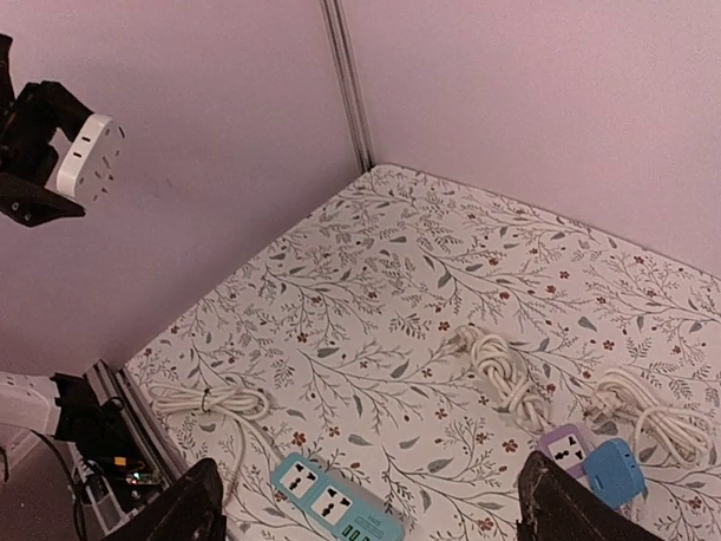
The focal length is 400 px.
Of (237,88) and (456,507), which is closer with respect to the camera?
(456,507)

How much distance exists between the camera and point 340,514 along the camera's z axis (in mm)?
364

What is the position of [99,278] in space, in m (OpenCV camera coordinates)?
(-0.448, 0.013, 0.593)

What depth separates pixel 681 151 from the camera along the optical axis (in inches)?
17.25

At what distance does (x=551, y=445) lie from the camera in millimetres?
368

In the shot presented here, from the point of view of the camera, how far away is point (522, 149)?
65.2cm

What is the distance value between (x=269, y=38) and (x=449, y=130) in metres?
0.389

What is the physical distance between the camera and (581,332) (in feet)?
1.617

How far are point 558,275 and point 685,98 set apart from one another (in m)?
0.334

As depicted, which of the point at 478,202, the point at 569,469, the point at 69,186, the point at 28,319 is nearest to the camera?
the point at 69,186

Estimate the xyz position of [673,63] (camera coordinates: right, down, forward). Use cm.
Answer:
(41.7, -27.8, 37.4)

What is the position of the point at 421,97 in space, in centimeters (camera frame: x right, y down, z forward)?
(12.0, -33.9, 73.4)

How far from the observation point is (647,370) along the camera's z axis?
0.422m

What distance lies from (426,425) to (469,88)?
557mm

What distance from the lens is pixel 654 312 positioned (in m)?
0.480

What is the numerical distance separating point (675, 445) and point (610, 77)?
499 mm

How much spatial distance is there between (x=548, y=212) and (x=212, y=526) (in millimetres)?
738

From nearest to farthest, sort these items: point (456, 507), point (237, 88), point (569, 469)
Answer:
point (569, 469) < point (456, 507) < point (237, 88)

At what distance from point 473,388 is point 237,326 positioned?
38.1cm

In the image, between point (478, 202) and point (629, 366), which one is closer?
point (629, 366)

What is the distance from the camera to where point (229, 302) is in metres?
0.679

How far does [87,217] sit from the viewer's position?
0.544 m

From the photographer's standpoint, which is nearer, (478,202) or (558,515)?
(558,515)
